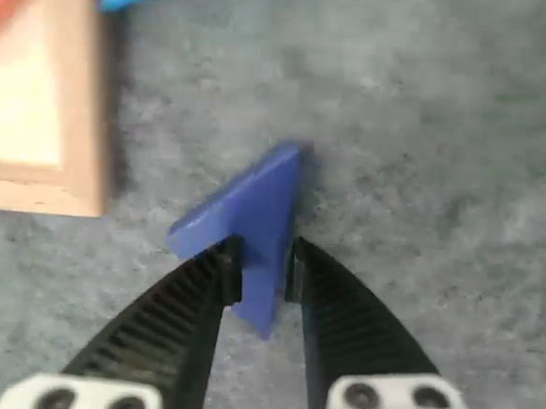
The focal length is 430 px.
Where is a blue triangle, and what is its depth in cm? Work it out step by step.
Position in the image: (253, 208)
Edges: (179, 220), (289, 242)
Size in the image = sqrt((289 - 179)**2 + (242 - 220)**2) = 112 px
Physical size ~ 3.2 cm
Depth = focal length * physical size / size in the image = 430 * 3.2 / 112 = 12.3 cm
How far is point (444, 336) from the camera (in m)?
0.139
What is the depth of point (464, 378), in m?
0.146
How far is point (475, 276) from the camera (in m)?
0.129
